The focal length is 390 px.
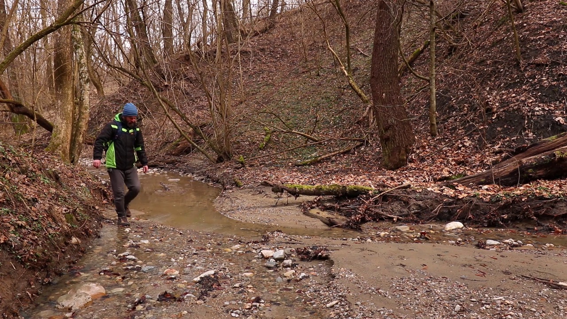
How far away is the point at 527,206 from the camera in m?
6.02

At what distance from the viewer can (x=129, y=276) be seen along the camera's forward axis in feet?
14.7

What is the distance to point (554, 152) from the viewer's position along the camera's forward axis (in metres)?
6.64

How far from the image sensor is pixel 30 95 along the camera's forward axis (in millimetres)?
18219

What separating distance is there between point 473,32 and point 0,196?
14.0 metres

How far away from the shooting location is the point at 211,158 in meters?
13.8

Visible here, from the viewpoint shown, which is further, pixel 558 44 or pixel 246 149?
pixel 246 149

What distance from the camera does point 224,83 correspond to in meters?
15.1

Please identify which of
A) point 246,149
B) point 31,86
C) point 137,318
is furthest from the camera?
point 31,86

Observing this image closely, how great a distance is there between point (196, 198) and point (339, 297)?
6.59m

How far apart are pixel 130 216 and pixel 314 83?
13.2 m

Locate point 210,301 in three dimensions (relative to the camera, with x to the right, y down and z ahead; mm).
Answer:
(-719, 1397, 3822)

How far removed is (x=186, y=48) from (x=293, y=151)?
494cm

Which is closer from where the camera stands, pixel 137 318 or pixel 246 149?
pixel 137 318

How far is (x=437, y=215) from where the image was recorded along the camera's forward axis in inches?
258

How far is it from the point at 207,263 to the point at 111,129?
9.91 feet

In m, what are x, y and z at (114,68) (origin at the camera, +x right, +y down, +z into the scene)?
(-5.39, -2.92, 12.36)

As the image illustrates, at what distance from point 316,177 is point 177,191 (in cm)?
383

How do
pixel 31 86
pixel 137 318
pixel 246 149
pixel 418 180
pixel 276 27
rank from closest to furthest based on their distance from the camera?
1. pixel 137 318
2. pixel 418 180
3. pixel 246 149
4. pixel 31 86
5. pixel 276 27

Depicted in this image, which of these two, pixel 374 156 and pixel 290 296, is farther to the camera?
pixel 374 156

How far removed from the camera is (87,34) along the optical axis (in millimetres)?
10984

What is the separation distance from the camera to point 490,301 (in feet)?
11.2

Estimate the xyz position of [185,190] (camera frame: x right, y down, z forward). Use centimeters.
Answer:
(-272, 87, 1078)
